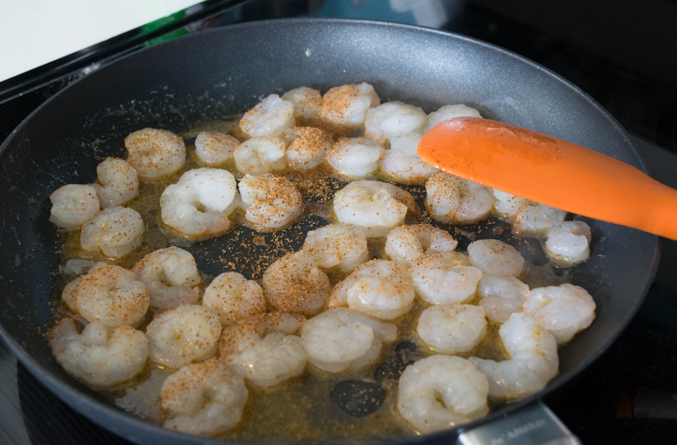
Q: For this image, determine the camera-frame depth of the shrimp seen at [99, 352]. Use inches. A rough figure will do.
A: ~13 inches
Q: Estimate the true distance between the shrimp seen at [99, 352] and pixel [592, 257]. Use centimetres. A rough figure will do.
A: ~24 centimetres
